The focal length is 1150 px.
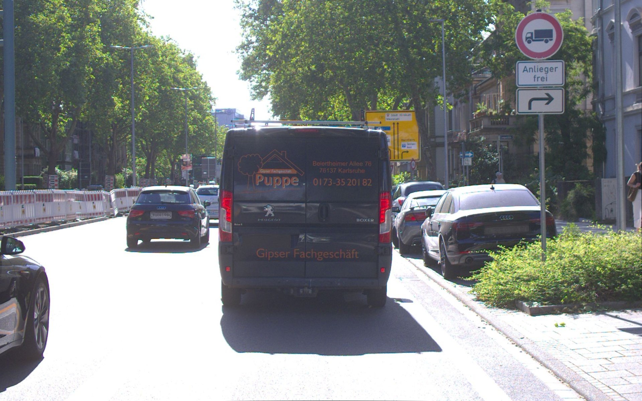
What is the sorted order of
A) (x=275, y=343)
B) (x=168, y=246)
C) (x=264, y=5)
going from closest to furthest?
(x=275, y=343)
(x=168, y=246)
(x=264, y=5)

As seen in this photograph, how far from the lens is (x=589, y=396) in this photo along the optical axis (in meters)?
8.12

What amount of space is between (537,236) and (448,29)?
115 feet

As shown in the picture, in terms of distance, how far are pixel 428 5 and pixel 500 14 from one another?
4662 millimetres

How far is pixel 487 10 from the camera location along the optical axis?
52.8 meters

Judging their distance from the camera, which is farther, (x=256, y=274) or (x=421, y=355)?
(x=256, y=274)

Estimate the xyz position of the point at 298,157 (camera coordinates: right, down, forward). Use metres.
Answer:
(-0.23, -0.43, 12.83)

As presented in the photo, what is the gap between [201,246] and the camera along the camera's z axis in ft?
85.0

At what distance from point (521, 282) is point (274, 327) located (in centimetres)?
351

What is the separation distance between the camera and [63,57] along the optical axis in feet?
224

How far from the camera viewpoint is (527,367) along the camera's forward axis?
9572 millimetres

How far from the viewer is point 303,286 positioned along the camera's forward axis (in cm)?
1285

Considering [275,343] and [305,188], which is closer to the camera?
[275,343]

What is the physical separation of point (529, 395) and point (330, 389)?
4.76 feet

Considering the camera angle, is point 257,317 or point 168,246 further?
point 168,246

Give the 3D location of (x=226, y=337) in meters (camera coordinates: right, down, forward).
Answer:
(-0.92, 1.40, 11.49)

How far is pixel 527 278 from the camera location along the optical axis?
1396cm

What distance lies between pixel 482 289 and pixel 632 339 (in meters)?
4.87

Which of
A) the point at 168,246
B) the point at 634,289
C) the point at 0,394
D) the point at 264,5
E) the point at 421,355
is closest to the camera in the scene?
the point at 0,394

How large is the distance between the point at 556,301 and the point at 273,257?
3.22 metres

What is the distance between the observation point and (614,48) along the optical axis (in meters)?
50.8

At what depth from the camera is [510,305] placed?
1367 centimetres

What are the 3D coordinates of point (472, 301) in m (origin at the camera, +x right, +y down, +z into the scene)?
(2.00, 1.35, 14.89)
